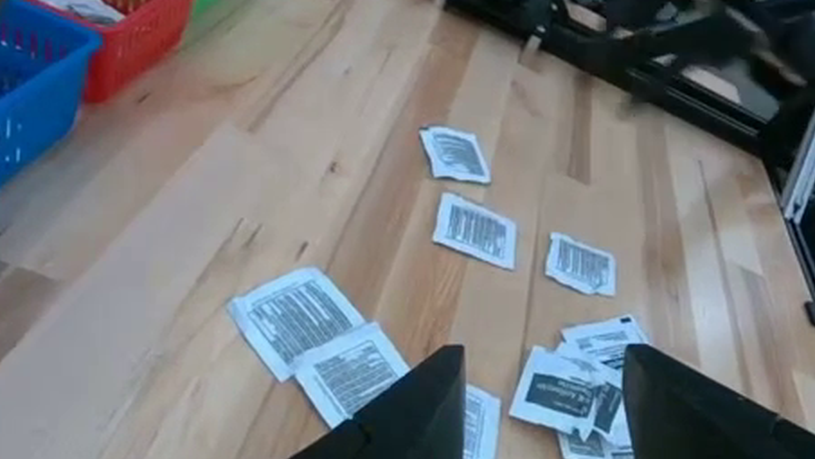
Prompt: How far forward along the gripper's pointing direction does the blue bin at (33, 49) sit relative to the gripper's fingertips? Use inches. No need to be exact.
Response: 8in.

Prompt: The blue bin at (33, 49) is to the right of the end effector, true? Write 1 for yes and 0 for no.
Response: 0

